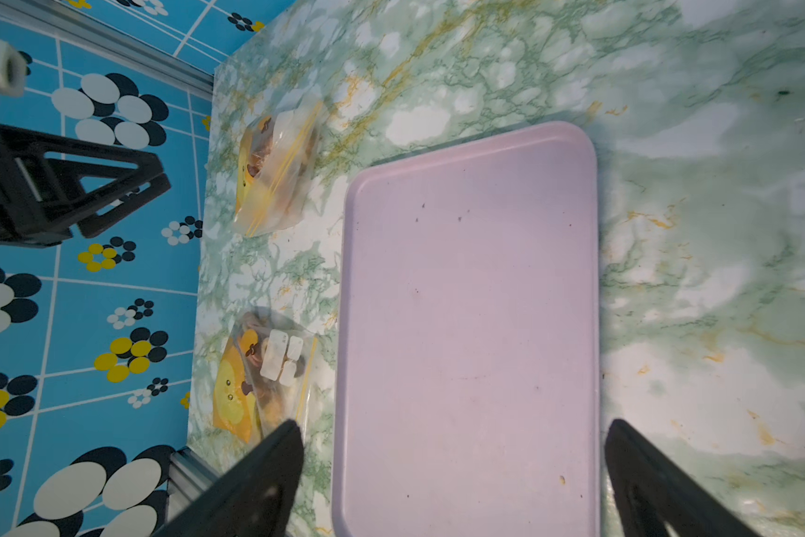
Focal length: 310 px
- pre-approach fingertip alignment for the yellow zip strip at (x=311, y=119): 18 centimetres left, then 6 centimetres up
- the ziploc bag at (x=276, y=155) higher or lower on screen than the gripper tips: higher
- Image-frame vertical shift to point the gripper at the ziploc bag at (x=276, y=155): up
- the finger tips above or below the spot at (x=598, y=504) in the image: above
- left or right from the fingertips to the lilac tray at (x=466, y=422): right
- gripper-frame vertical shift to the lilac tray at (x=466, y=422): 14 centimetres down
